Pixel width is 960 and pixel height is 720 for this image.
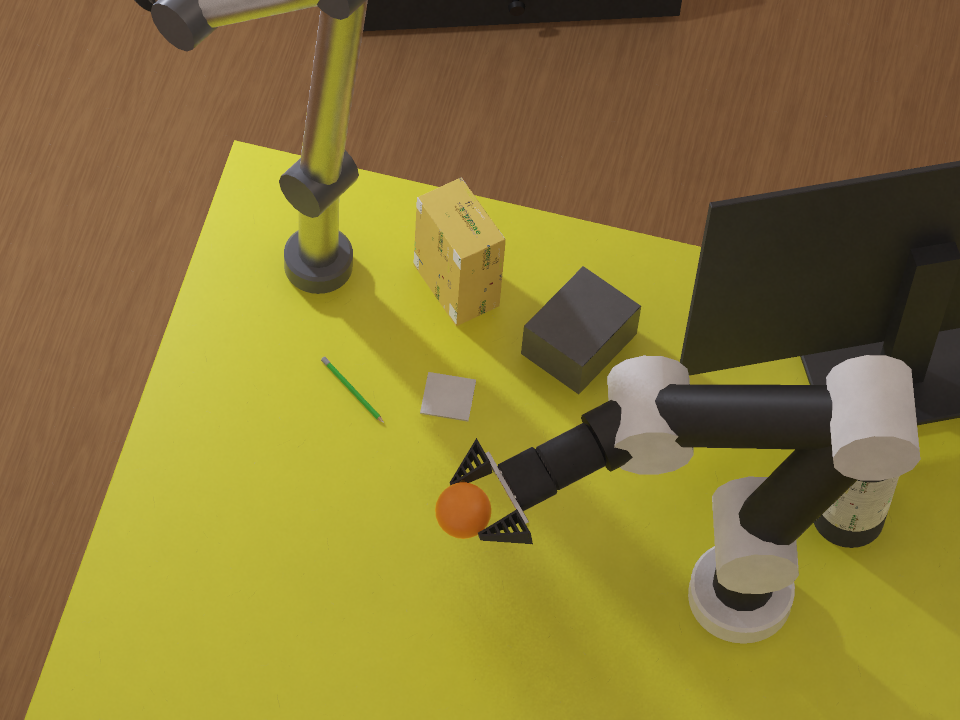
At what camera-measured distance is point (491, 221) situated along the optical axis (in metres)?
3.825

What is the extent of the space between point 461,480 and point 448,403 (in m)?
0.311

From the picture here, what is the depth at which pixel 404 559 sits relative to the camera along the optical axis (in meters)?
3.735

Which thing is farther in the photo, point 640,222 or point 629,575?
point 640,222

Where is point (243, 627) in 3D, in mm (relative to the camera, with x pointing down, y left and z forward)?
(313, 277, 3676)

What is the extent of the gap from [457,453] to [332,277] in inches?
11.09

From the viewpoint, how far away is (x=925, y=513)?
3803 mm

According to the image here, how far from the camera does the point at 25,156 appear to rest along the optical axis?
4.860m

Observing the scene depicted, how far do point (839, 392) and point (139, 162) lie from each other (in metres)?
1.783

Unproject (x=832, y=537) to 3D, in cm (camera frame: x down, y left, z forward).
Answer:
(21.3, -42.2, 376.4)

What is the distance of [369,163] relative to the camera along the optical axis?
4884 mm

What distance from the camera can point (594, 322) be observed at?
3.852m

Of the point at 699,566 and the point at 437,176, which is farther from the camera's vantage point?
the point at 437,176

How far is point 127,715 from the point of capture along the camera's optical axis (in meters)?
3.608

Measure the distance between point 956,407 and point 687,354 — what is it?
1.199 feet

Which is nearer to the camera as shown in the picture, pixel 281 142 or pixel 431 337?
pixel 431 337

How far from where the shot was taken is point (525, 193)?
4.867 m
